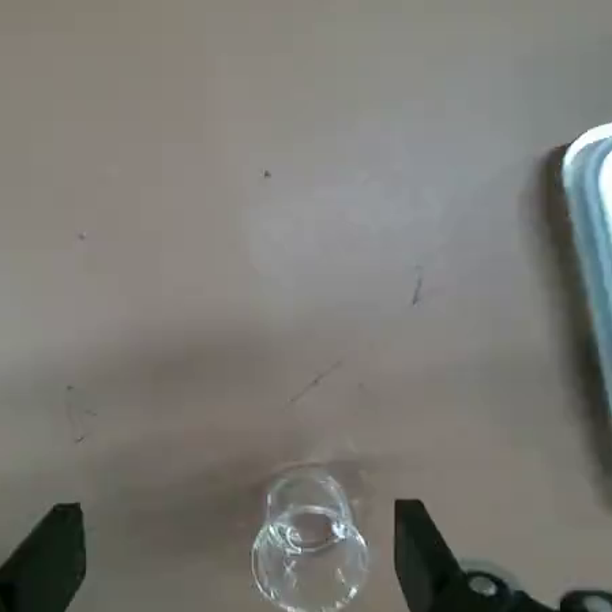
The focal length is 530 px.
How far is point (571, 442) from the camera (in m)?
0.279
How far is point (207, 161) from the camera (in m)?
0.275
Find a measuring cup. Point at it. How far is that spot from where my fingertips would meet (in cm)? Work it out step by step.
Where the fingertips would meet: pixel (244, 505), depth ≈ 15.6 cm
Measuring cup: pixel (308, 554), depth ≈ 28.6 cm
Ahead = object depth - fingertip depth = 28.6 - 15.6 = 13.0 cm
Right of the fingertips ≈ 2.8 cm
Down from the fingertips ≈ 7.3 cm
Distance = sqrt(ahead^2 + right^2 + down^2) = sqrt(13.0^2 + 2.8^2 + 7.3^2) = 15.2 cm
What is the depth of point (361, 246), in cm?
27.5
